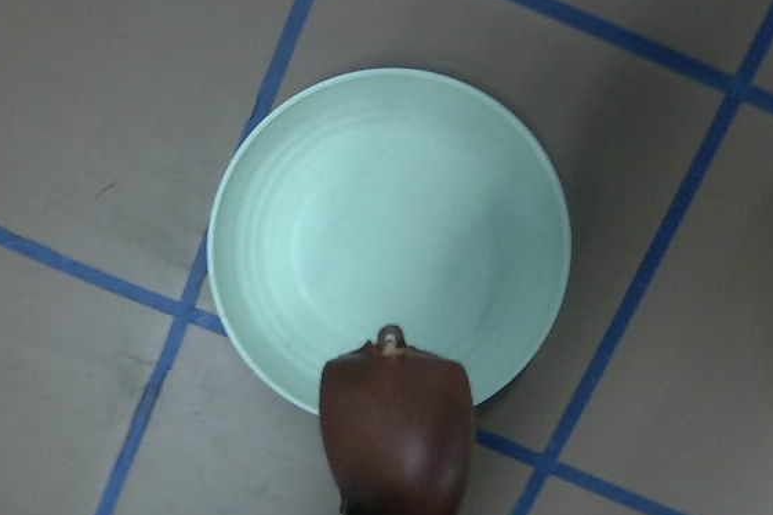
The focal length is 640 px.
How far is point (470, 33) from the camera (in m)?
0.357
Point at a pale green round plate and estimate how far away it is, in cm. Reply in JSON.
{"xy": [388, 198], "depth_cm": 37.1}
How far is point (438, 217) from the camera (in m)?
0.371
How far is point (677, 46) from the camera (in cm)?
35.1
